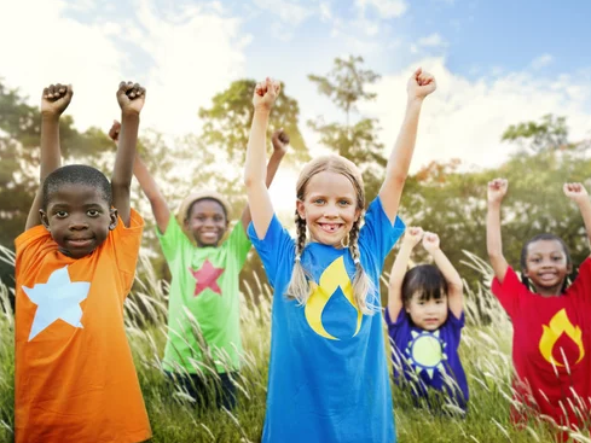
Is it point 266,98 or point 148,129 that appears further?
point 148,129

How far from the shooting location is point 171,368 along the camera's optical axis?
12.1 feet

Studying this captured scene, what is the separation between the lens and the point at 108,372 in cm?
220

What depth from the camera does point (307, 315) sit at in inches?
79.8

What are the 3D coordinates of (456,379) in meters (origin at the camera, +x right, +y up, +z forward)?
(1.00, -0.98, 3.44)

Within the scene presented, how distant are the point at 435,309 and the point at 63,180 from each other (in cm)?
231

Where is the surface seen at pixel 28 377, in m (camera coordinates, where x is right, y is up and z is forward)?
(-1.04, -0.61, 2.23)

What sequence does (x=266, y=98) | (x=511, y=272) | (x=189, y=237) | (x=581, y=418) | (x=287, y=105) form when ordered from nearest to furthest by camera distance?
(x=266, y=98) < (x=581, y=418) < (x=511, y=272) < (x=189, y=237) < (x=287, y=105)

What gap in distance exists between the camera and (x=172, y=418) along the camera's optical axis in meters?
3.41

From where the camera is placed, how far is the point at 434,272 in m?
3.56

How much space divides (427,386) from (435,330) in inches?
13.9

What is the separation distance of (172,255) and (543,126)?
17.9 meters

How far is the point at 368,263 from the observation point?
85.9 inches

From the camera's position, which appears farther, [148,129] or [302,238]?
[148,129]

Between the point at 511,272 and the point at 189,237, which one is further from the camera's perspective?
the point at 189,237

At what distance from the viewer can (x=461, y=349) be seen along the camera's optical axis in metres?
4.96

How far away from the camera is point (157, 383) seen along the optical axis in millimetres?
4043

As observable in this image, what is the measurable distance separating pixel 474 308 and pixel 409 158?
10.1 feet

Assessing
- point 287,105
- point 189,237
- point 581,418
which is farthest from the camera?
point 287,105

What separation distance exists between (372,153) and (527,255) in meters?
10.0

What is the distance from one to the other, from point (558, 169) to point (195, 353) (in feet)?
51.3

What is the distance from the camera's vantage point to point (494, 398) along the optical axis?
3.54m

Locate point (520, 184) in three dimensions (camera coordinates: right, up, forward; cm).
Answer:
(650, 108, 1590)
